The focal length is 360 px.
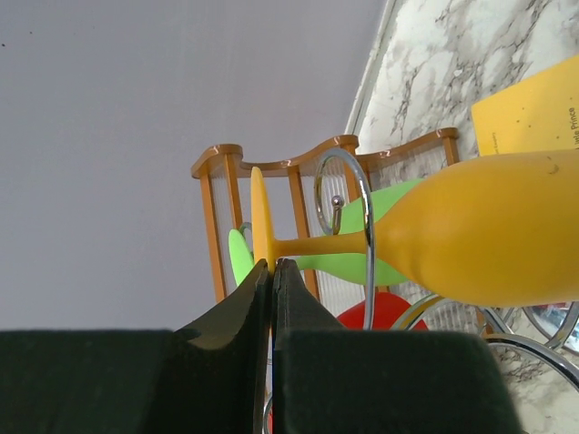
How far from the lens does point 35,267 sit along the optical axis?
0.530 metres

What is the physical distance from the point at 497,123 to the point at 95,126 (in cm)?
50.0

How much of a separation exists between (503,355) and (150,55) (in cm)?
58.3

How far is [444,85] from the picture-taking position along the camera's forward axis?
1.566ft

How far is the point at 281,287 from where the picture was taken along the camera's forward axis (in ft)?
0.355

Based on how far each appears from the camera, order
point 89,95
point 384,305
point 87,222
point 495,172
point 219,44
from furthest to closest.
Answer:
point 87,222 → point 219,44 → point 89,95 → point 384,305 → point 495,172

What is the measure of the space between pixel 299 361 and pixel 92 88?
1.687 ft

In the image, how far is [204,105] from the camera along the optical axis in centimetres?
52.6

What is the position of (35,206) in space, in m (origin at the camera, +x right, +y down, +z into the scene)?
(-0.348, -0.015, 0.486)

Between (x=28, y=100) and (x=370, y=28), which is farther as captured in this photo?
(x=370, y=28)

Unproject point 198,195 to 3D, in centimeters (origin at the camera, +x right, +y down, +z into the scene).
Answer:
(-15.2, -3.7, 60.1)

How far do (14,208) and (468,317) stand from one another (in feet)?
2.051

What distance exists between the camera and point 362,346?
3.3 cm

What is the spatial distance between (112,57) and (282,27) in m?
0.235

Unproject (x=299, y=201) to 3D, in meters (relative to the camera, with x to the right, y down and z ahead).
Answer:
(0.015, -0.022, 0.519)

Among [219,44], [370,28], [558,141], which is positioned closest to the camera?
[558,141]

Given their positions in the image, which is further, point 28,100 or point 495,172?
point 28,100

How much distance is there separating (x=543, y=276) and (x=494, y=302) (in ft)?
0.074

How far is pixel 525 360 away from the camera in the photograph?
41.0 centimetres

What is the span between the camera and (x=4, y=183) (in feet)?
1.492

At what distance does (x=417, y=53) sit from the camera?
0.512 meters

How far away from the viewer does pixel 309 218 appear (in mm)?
521

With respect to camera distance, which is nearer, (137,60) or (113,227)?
(137,60)
